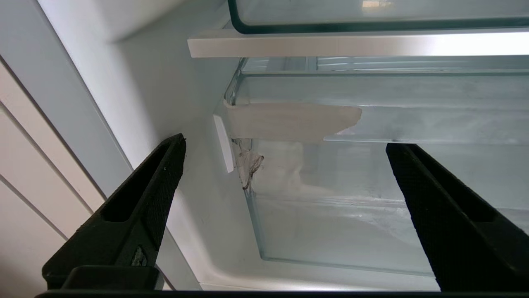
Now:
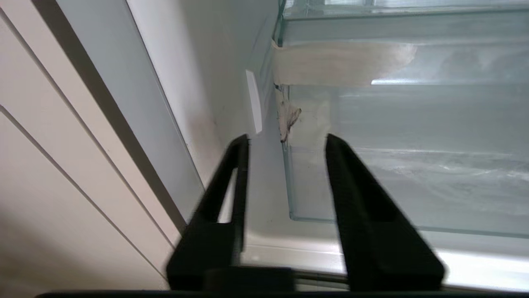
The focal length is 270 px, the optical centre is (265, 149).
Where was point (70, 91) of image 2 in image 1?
[35, 135]
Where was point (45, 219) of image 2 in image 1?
[12, 254]
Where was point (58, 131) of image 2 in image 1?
[23, 171]
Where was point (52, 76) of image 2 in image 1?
[16, 122]
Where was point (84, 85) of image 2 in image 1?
[48, 130]
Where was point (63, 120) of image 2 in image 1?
[29, 161]
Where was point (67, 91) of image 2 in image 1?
[31, 136]
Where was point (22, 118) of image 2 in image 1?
out of view
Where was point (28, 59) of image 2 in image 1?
out of view
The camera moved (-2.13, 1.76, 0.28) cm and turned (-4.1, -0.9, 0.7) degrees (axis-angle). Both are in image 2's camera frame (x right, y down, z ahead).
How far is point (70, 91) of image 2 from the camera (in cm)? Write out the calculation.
In image 1: (35, 135)
Lens distortion: small
Without the rotation = (35, 135) rotated by (4.1, 0.9, -0.7) degrees = (41, 119)
Parallax in x = 41 - 70 = -29 px
Pixels from centre = 41 - 265 = -224 px
Depth = (focal length * move right - pixels from centre * move ahead) / parallax = (270 * (-2.13) - (-224) * 0.28) / (-29) = (-575.1 - (-62.72)) / (-29) = -512.38 / (-29) = 17.7 cm
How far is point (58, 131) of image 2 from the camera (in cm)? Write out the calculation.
In image 1: (23, 171)
Lens distortion: small
Without the rotation = (23, 171) rotated by (4.1, 0.9, -0.7) degrees = (32, 154)
Parallax in x = 32 - 58 = -26 px
Pixels from centre = 32 - 265 = -233 px
Depth = (focal length * move right - pixels from centre * move ahead) / parallax = (270 * (-2.13) - (-233) * 0.28) / (-26) = (-575.1 - (-65.24)) / (-26) = -509.86 / (-26) = 19.6 cm
